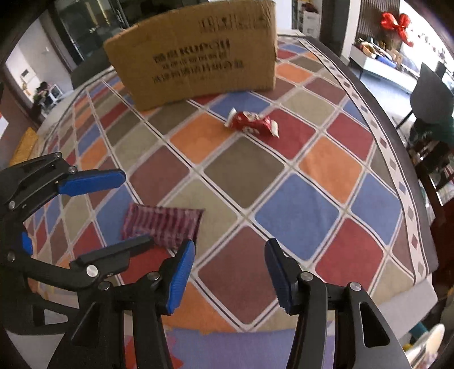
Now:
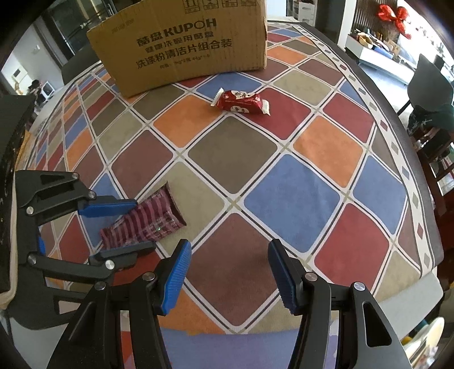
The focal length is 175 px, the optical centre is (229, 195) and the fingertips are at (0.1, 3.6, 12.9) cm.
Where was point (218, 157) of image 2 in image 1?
[231, 175]
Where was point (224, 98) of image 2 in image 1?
[237, 120]
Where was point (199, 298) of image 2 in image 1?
[215, 300]
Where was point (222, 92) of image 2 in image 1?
[235, 113]
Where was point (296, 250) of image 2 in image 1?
[299, 258]
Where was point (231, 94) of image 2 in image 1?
[243, 116]
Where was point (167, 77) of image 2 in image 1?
[181, 93]
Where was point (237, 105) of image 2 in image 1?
[248, 126]
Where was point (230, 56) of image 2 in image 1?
[241, 76]
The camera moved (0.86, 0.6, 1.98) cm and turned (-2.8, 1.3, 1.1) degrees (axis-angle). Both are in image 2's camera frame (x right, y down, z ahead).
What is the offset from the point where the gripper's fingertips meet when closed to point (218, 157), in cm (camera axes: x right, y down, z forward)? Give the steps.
Same point in image 1: (231, 175)
Lens distortion: small
Without the rotation = (231, 175) rotated by (2.8, -1.3, -1.1) degrees = (227, 166)
Disparity in x = 227 − 218 = 9 px, too small to triangulate
Depth by eye ≈ 16.3 cm
Right of the camera = (x − centre x) × depth / focal length = (218 − 229) × 16.3 / 175 = -1.0 cm
Down from the camera = (y − centre y) × depth / focal length = (157 − 195) × 16.3 / 175 = -3.5 cm
Offset = (right, down, depth) − fingertips = (-1.0, -3.5, 16.3) − (0.1, 3.6, 12.9) = (-1.1, -7.1, 3.4) cm
If I closed now, would that point be between the fingertips? no
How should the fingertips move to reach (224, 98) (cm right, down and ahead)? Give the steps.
Same point in image 1: (237, 120)
Lens distortion: too large to triangulate
Depth by eye ≈ 16.7 cm
Right of the camera ≈ -0.5 cm
Down from the camera ≈ -10.4 cm
Offset = (right, down, depth) − fingertips = (-0.5, -10.4, 16.7) − (0.1, 3.6, 12.9) = (-0.6, -14.0, 3.8) cm
If I closed now, would that point be between the fingertips? no
